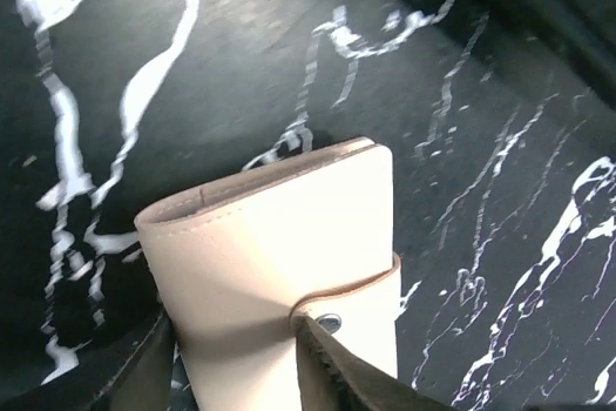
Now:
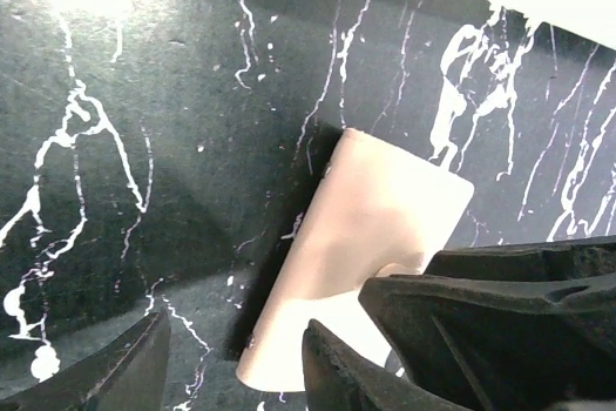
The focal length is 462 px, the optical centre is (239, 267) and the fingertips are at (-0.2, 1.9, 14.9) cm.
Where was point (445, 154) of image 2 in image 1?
[549, 264]
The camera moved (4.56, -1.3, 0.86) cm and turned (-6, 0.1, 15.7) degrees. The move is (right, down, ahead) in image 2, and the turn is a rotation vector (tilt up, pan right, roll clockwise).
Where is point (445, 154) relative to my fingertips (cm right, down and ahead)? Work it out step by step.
Match in image 1: (549, 264)
Lens distortion: small
Corrected for the turn = (549, 264) rotated by (6, -0.1, -15.7) degrees = (534, 131)
Parallax in x = 534 - 445 = 89 px
Pixels from centre = 534 - 239 = 295 px
Depth = (focal length * move right - pixels from centre * move ahead) / parallax = (462 * 4.56 - 295 * 0.86) / 89 = (2106.72 - 253.7) / 89 = 1853.02 / 89 = 20.8 cm
Right of the camera = (x - centre x) * depth / focal length = (445 - 239) * 20.8 / 462 = 9.3 cm
Down from the camera = (y - centre y) * depth / focal length = (154 - 267) * 20.8 / 462 = -5.1 cm
From the fingertips = (right, down, depth) - fingertips = (9.3, -5.1, 20.8) - (-0.2, 1.9, 14.9) = (9.5, -7.0, 5.9) cm
Between the fingers? no
